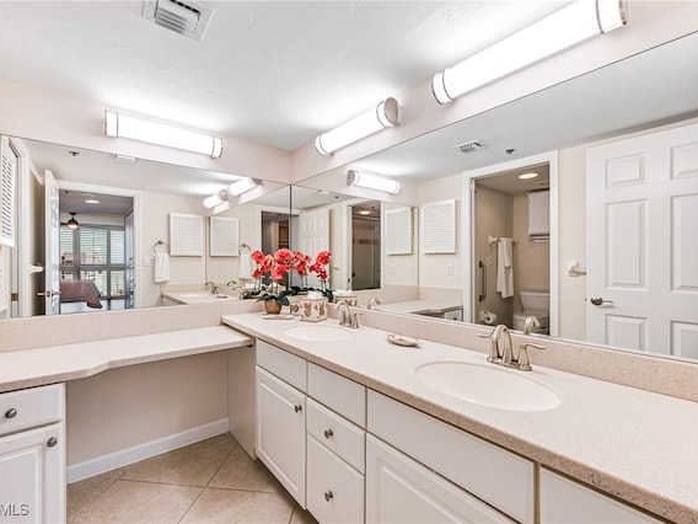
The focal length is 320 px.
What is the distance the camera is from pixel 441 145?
1.64 m

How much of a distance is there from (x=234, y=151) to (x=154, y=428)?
6.43ft

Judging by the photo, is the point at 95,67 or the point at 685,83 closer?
the point at 685,83

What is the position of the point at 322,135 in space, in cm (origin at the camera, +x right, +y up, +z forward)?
(-18, 85, 213)

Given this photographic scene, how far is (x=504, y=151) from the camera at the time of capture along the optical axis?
1423 mm

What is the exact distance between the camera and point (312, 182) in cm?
245

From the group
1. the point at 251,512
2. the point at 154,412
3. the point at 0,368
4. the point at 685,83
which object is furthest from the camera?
the point at 154,412

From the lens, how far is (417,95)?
172 centimetres

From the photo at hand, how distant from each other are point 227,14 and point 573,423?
173 cm

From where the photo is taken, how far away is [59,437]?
1.22 meters

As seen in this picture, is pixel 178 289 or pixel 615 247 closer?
pixel 615 247

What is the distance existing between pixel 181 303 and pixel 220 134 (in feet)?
4.01

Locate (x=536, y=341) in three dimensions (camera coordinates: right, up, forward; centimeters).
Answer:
(72, -31, 126)

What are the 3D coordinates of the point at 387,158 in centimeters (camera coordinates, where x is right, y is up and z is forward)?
(23, 62, 191)

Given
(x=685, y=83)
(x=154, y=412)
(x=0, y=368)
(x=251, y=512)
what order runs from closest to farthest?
(x=685, y=83) < (x=0, y=368) < (x=251, y=512) < (x=154, y=412)

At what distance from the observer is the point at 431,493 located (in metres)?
0.91

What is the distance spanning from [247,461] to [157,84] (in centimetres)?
223

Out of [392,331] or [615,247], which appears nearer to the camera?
[615,247]

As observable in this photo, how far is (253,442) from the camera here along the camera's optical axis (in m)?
1.90

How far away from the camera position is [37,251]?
1.62 meters

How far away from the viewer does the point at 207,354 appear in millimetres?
2200

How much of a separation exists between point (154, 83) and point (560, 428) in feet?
7.17

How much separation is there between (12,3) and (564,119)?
2077 mm
